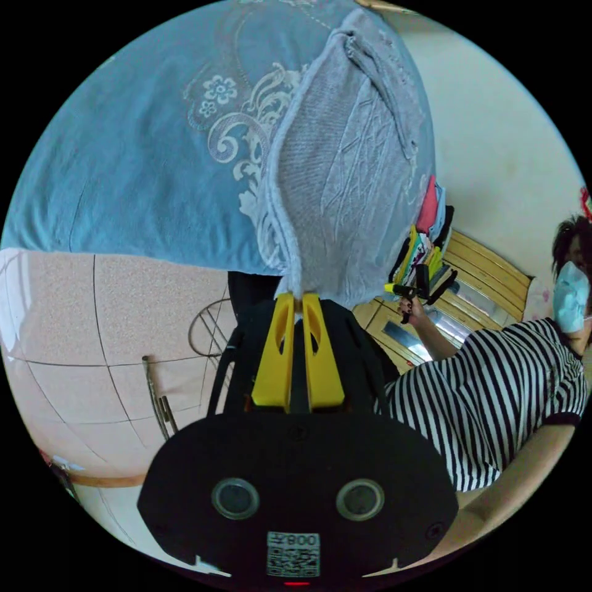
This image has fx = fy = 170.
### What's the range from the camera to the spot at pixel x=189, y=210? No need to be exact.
16 centimeters.

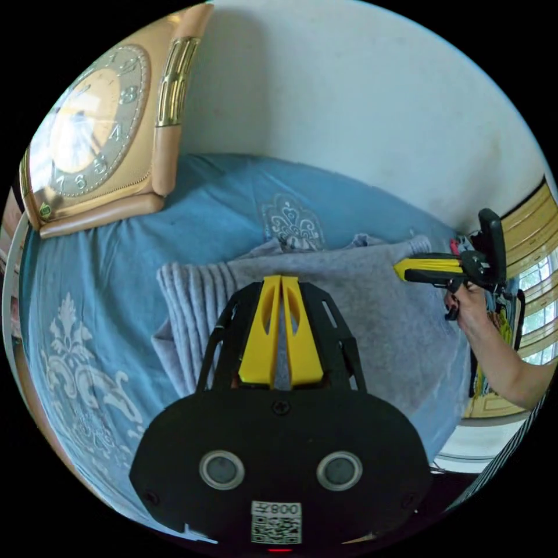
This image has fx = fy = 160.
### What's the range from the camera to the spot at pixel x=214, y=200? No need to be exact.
27 centimeters.

